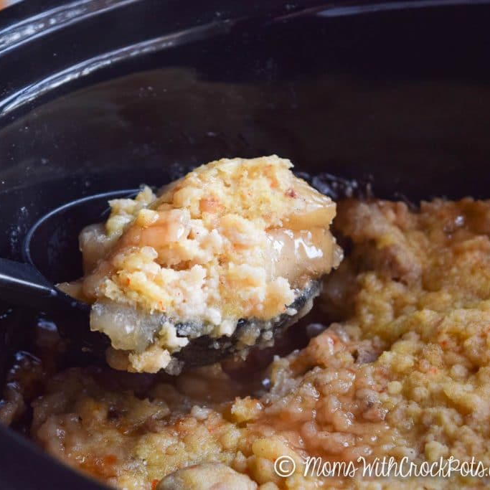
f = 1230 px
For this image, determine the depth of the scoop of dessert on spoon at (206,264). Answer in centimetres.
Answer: Depth: 38.4 cm.
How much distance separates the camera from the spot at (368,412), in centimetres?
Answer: Roughly 38.9 cm.
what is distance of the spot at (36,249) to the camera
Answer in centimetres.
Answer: Estimated at 42.6 cm.
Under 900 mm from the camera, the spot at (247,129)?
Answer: yes
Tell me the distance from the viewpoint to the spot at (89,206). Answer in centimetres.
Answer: The depth is 43.7 cm.
